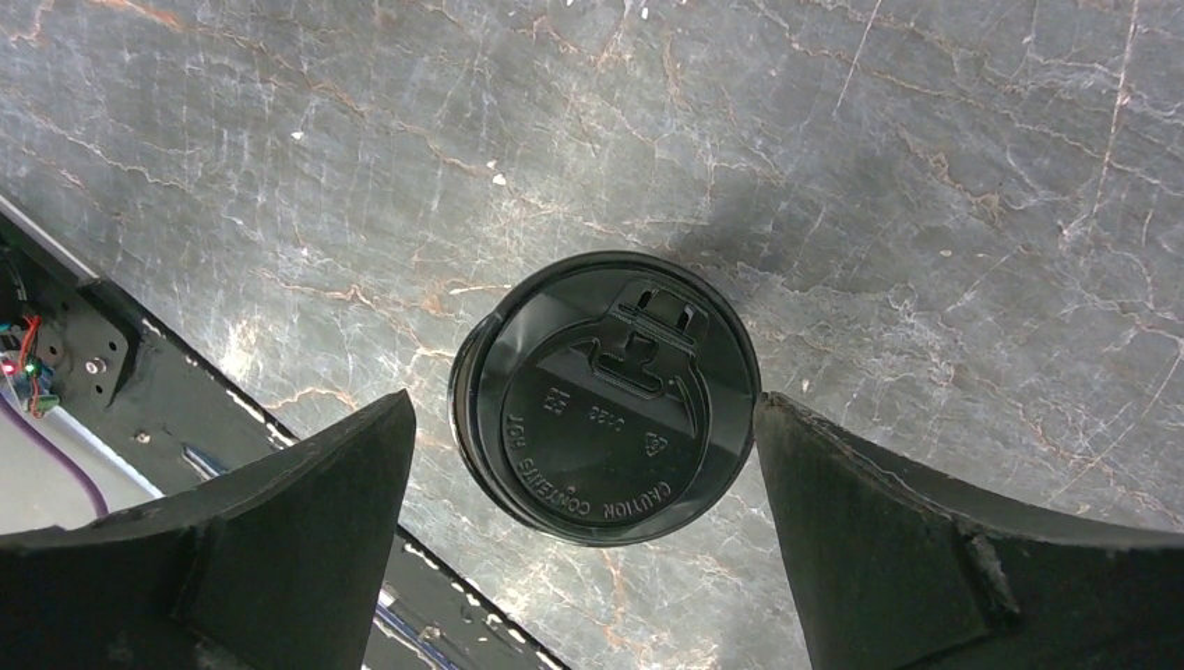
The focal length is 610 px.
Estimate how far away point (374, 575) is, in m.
0.12
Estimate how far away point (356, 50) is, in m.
0.27
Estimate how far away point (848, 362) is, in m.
0.25
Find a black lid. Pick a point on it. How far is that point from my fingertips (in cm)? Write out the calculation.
Where the fingertips would meet: at (582, 405), depth ≈ 15.0 cm
Black lid: at (606, 380), depth ≈ 17.0 cm
Ahead = object depth - fingertip depth = 17.0 - 15.0 = 2.0 cm
Right of the fingertips ≈ 0.7 cm
Down from the fingertips ≈ -0.5 cm
Total distance = sqrt(ahead^2 + right^2 + down^2) = sqrt(2.0^2 + 0.7^2 + (-0.5)^2) = 2.2 cm
